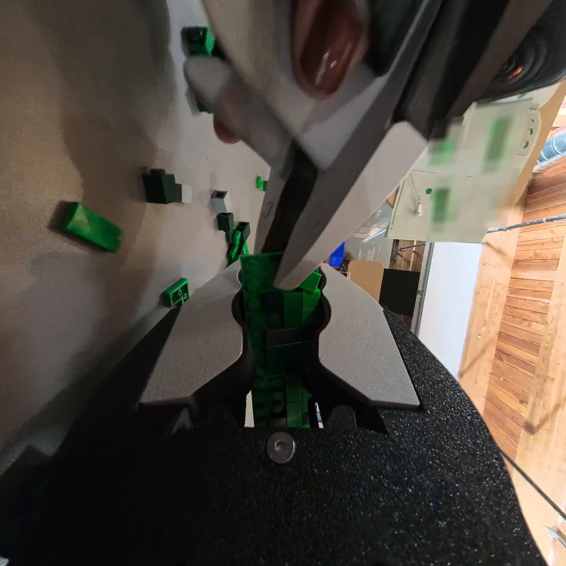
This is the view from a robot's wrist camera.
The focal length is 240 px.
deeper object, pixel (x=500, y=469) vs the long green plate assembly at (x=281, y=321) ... The long green plate assembly at (x=281, y=321)
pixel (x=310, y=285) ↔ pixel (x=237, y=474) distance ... 6.5cm
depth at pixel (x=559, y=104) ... 33.3cm
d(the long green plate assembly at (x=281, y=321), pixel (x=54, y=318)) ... 7.1cm
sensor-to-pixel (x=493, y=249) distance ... 339.2cm
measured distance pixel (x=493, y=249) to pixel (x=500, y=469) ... 449.2cm
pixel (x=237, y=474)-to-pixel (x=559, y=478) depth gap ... 230.4cm
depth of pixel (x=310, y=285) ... 9.6cm
